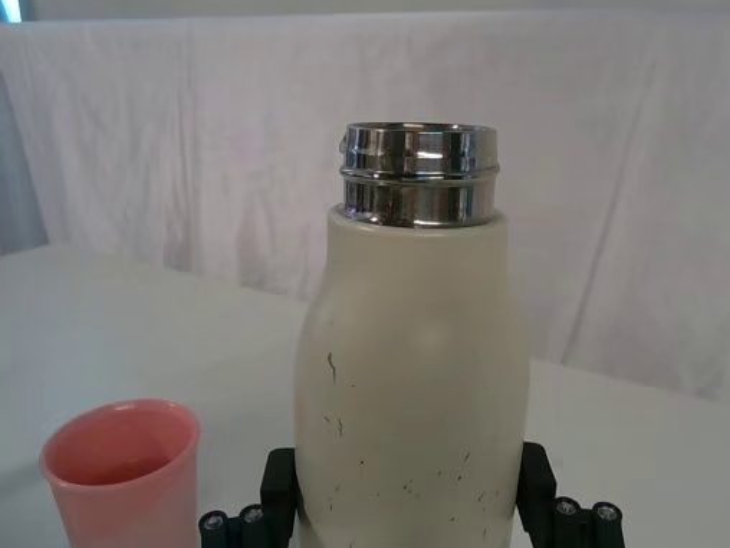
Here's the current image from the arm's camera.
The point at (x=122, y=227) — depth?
Roughly 86.2cm from the viewpoint.
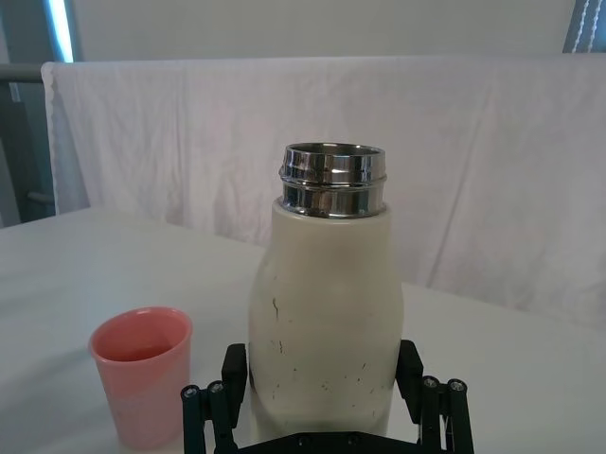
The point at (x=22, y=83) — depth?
Roughly 110.8cm from the viewpoint.
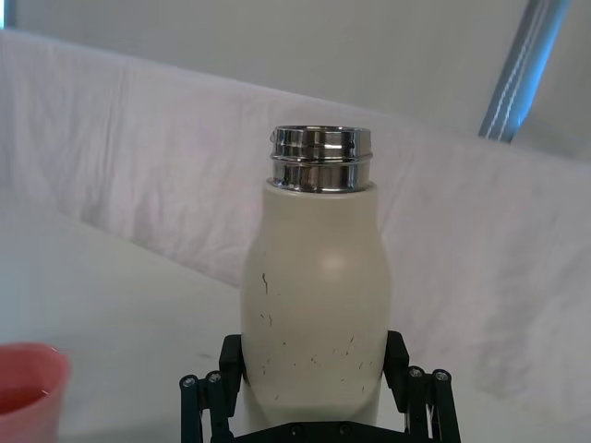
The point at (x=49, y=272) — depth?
Roughly 49.3cm from the viewpoint.
